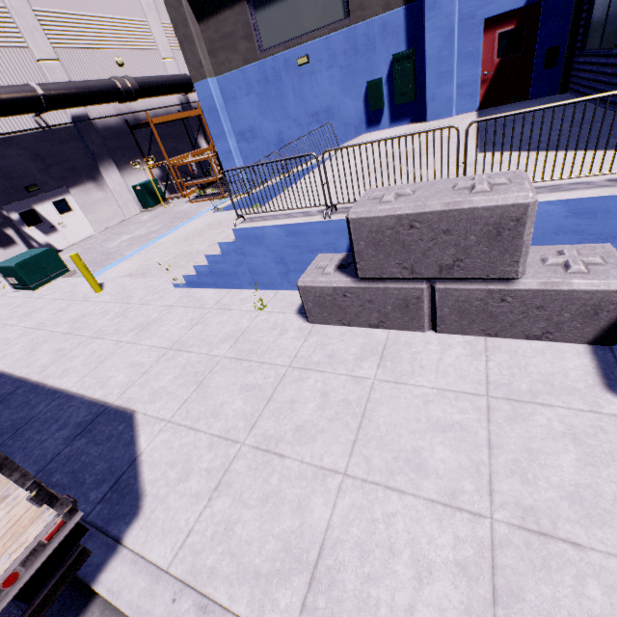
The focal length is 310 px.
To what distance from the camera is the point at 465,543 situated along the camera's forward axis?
7.86 ft

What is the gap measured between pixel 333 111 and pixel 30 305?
13.1 m

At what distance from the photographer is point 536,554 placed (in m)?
2.25

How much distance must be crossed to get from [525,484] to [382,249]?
2.75 metres

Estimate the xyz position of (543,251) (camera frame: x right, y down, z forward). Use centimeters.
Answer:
(298, -73, 392)

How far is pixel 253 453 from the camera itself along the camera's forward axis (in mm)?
3459

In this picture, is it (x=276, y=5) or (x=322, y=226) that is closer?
(x=322, y=226)

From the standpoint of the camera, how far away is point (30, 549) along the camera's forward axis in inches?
80.6

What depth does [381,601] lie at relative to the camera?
224 cm

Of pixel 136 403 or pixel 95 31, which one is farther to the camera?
pixel 95 31

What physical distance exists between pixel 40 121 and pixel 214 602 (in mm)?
20267

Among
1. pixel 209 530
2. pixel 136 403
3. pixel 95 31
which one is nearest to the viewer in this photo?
pixel 209 530

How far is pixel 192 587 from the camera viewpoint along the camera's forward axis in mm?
2562

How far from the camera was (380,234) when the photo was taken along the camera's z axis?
12.5 ft

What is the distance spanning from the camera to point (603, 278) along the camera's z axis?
128 inches

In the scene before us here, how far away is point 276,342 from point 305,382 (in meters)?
1.07

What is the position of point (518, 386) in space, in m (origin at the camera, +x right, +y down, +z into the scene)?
(2.30, 0.85, 3.39)

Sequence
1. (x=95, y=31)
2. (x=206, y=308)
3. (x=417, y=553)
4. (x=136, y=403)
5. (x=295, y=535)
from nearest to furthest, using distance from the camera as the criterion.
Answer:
(x=417, y=553)
(x=295, y=535)
(x=136, y=403)
(x=206, y=308)
(x=95, y=31)

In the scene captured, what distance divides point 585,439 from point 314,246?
14.0ft

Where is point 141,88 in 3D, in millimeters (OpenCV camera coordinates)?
(-9344, -12306, 17234)

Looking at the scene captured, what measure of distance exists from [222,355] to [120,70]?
21376 mm

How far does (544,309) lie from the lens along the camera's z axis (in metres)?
3.57
